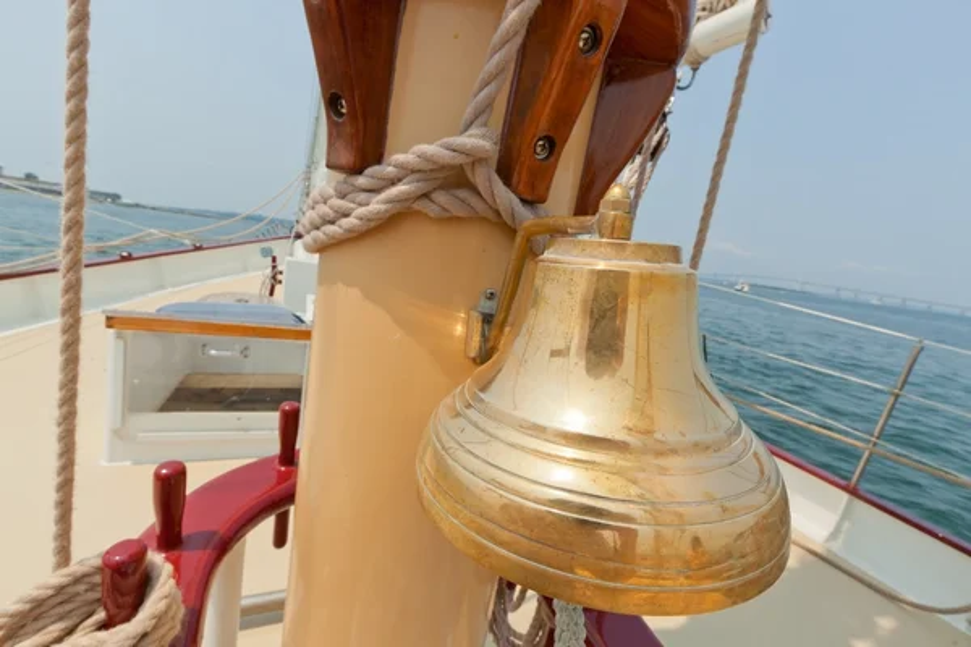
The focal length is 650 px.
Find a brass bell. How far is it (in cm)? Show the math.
Location: (606, 440)
Edges: (528, 224), (670, 612)
Size in the image = sqrt((670 - 528)^2 + (612 - 224)^2) = 413 px
Real size: about 27.0 cm
Distance = focal length * real size / size in the image = 650 * 27.0 / 413 = 42.5 cm
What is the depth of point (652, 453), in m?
0.418
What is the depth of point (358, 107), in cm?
48.4
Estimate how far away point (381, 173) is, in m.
0.486
